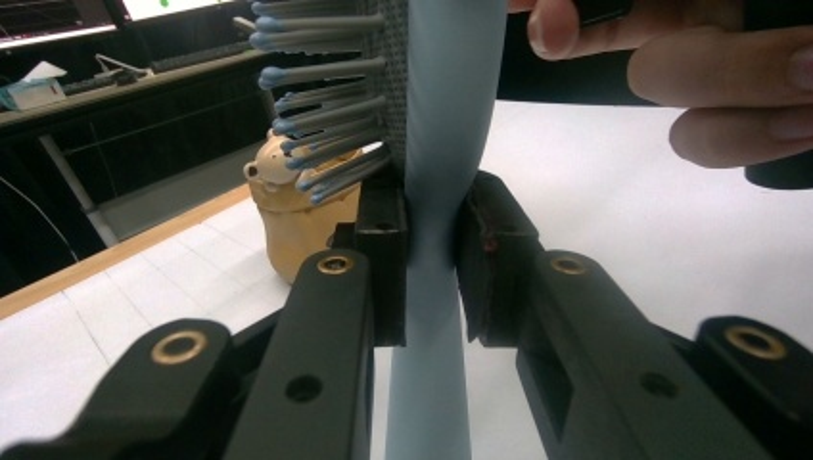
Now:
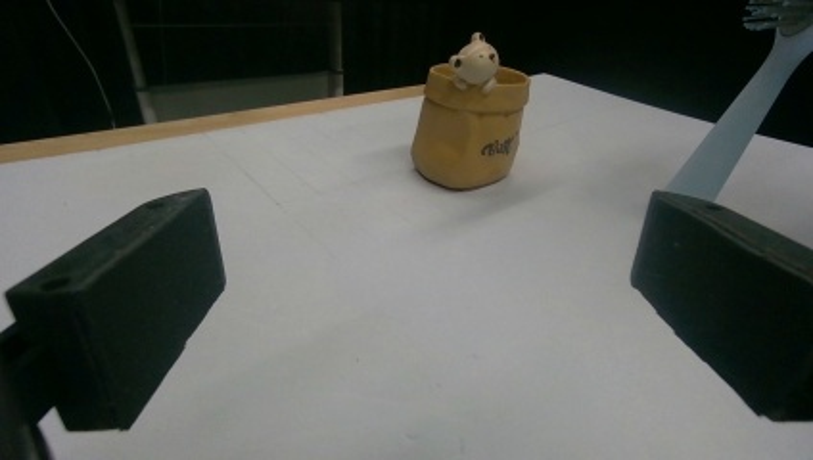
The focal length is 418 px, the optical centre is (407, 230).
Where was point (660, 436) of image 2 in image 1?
out of view
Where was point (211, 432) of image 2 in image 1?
out of view
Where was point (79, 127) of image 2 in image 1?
[40, 266]
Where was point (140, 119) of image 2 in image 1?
[101, 241]
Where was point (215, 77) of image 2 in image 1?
[163, 176]
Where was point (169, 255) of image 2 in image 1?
on the gripper
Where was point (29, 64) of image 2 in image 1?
out of view
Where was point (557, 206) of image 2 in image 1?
hidden
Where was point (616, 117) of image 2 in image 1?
[513, 129]
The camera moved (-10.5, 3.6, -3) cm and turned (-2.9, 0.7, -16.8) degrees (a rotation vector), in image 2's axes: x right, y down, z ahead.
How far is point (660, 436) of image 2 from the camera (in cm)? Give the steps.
Match in image 1: out of view, so can't triangulate
Depth ≈ 15.9 cm
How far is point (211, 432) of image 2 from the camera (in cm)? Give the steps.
Match in image 1: out of view, so can't triangulate
Depth ≈ 14.7 cm
